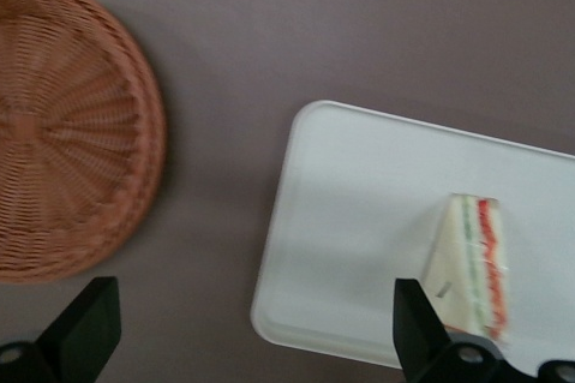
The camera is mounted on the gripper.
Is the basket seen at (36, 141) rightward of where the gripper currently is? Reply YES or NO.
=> NO
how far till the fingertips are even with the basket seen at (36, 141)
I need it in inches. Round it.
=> 12 inches
